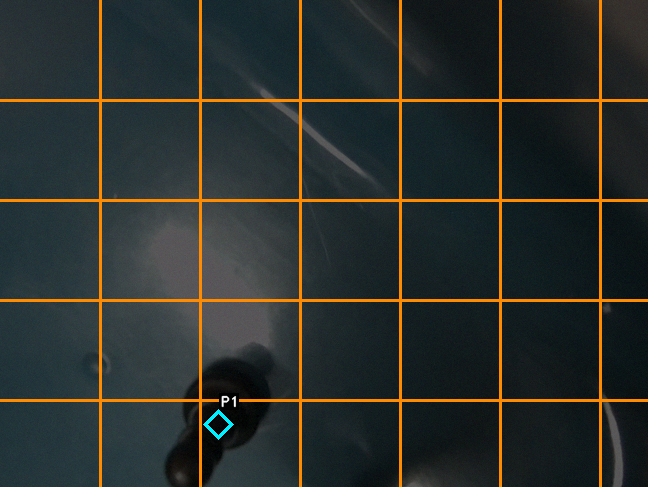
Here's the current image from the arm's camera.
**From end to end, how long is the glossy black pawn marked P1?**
Around 0.026 m long.

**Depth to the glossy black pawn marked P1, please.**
Its depth is about 0.091 m.

